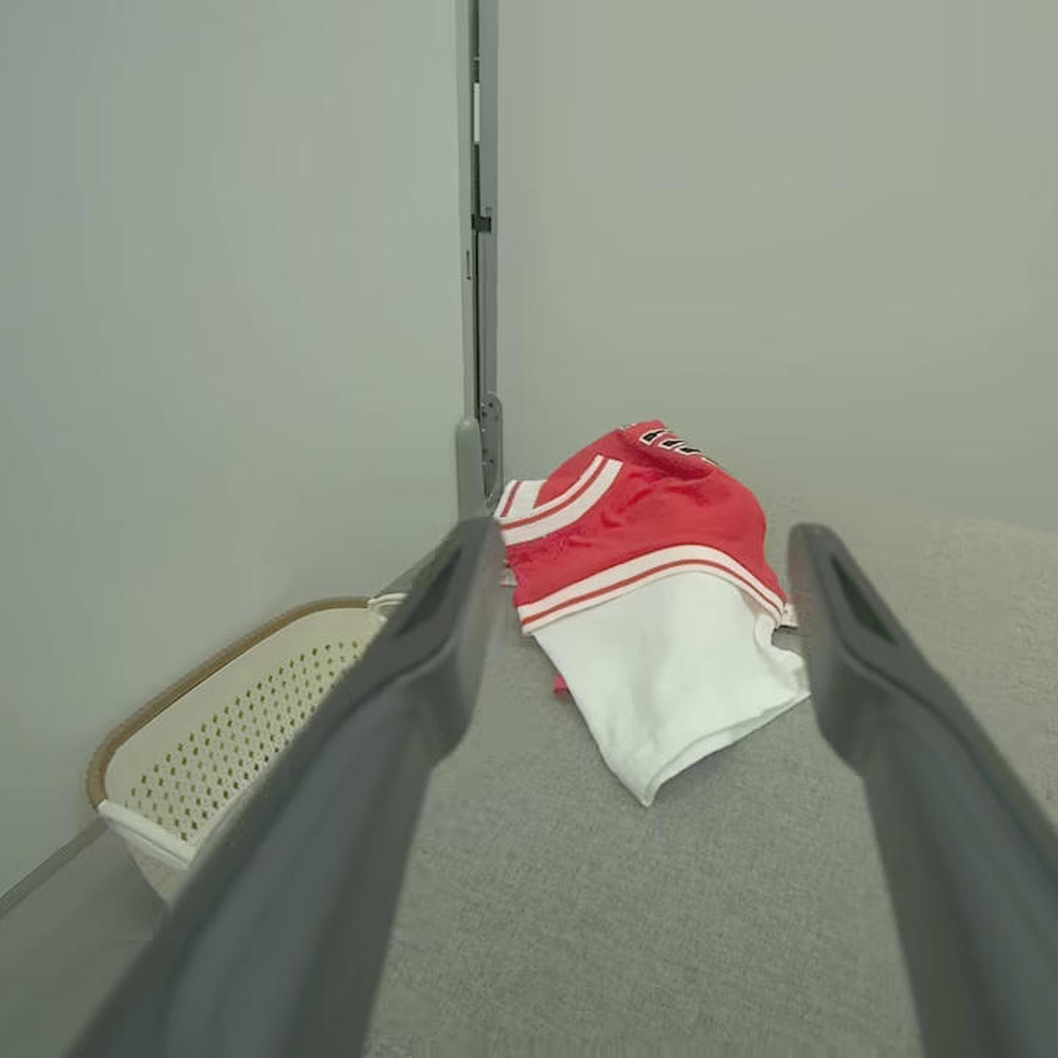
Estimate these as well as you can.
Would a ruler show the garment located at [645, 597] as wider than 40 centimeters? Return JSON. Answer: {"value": false}
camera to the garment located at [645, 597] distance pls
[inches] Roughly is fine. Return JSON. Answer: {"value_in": 15}
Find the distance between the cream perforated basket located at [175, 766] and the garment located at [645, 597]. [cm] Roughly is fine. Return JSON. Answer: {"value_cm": 52}
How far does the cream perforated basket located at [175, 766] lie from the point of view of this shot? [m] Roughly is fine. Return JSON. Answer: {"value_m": 0.63}
